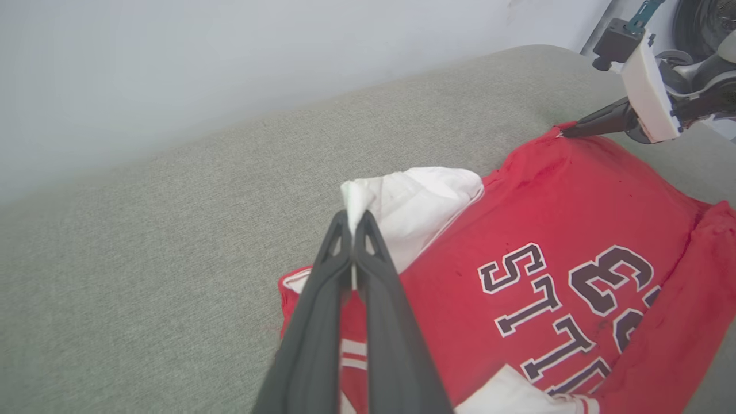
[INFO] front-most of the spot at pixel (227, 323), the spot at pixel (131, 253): the spot at pixel (227, 323)
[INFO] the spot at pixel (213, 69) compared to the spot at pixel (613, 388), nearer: the spot at pixel (613, 388)
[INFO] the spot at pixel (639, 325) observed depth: 0.216 meters
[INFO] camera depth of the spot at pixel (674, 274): 0.241 meters
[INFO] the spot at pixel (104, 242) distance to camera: 0.243 meters
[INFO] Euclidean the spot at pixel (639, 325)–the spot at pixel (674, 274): 0.074 meters
